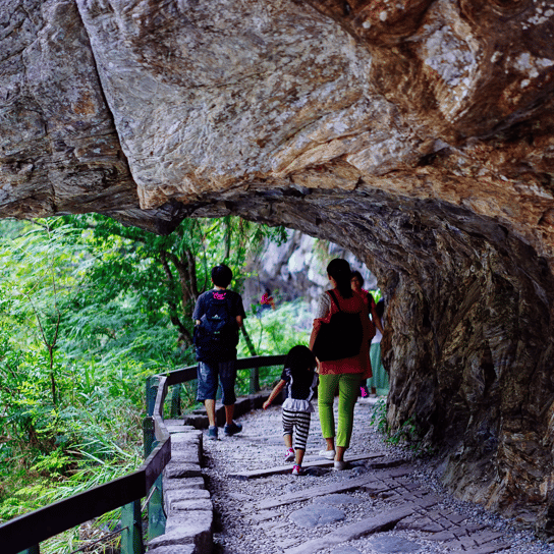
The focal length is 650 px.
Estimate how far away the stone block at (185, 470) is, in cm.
559.8
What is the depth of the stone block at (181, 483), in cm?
535.9
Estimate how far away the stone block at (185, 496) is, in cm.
501.0
